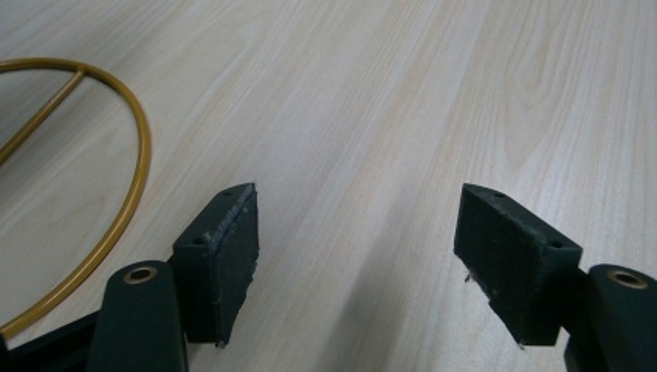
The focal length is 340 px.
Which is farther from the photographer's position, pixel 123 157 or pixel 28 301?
pixel 123 157

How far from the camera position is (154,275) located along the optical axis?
0.07 meters

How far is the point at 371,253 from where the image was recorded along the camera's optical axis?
14.2 centimetres

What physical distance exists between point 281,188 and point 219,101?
2.53 inches

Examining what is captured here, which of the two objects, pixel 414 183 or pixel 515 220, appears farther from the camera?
pixel 414 183

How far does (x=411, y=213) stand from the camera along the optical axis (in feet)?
0.49

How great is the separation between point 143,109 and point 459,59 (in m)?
0.18

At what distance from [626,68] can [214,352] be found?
0.25m

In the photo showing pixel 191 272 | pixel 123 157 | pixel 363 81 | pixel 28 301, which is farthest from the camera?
pixel 363 81

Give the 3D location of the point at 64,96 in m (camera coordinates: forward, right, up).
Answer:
(0.183, -0.145, 0.049)

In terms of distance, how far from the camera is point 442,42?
19.8cm

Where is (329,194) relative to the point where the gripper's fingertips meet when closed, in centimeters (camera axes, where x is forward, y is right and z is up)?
(4.1, -0.9, 0.4)

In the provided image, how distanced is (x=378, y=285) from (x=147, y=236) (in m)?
0.10

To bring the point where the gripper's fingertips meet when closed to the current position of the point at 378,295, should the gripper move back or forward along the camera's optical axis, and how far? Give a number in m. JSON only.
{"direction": "forward", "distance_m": 0.021}

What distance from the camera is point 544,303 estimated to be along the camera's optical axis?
0.07m

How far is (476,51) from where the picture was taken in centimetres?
19.4

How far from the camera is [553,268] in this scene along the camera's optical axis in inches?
2.59

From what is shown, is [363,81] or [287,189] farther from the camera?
[363,81]

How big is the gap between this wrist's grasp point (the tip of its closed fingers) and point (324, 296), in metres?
0.04

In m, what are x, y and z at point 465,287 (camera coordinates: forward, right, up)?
(0.135, 0.055, -0.041)

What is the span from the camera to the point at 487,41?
0.20 meters

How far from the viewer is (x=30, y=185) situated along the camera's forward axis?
15.9cm

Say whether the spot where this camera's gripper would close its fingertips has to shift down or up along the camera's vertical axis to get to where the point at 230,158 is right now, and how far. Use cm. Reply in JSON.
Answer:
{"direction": "up", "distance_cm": 2.1}

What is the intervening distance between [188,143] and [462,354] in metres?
0.15

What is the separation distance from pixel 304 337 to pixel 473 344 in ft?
0.21

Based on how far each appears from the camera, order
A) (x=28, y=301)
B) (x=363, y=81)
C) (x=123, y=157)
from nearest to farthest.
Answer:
1. (x=28, y=301)
2. (x=123, y=157)
3. (x=363, y=81)

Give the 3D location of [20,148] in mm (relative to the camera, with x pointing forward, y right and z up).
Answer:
(169, -155, 19)
